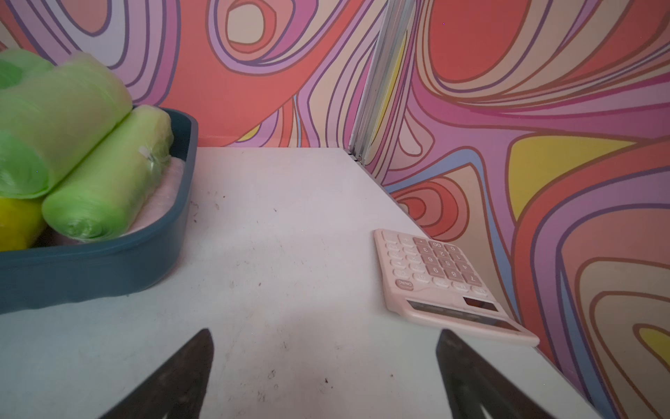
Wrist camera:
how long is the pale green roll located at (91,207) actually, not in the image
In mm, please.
About 136 millimeters

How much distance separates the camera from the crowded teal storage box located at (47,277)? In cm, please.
About 14.6 centimeters

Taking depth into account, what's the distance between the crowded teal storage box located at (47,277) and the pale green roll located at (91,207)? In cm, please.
About 4.5 centimeters

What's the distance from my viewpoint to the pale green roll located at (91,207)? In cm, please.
About 16.1 centimeters

